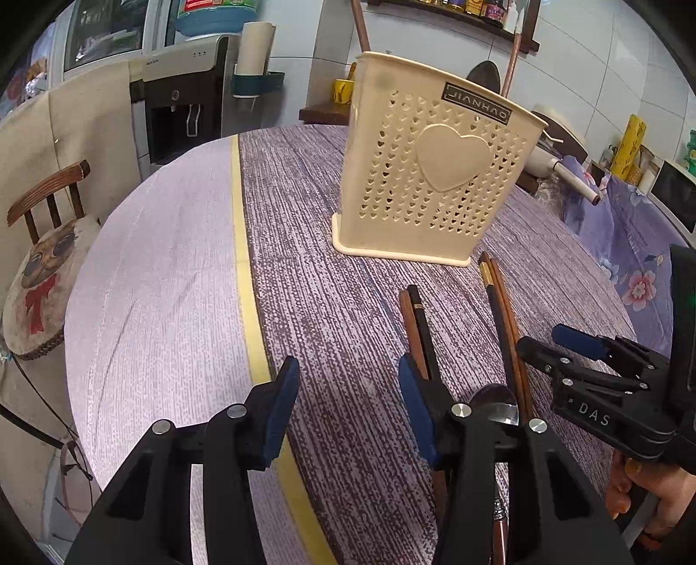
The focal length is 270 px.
The spot at column 549, row 201 is at a depth of 65.7 cm.
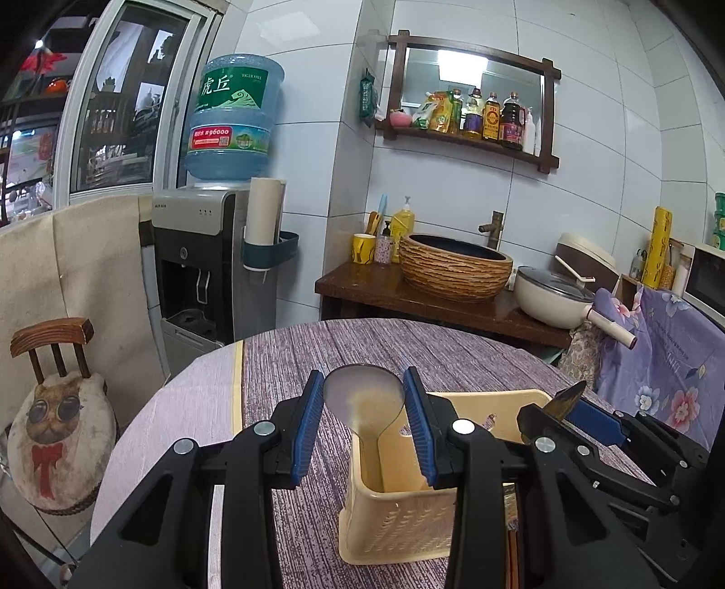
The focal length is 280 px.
The spot at column 307, row 149 is at a depth of 73.3 cm.
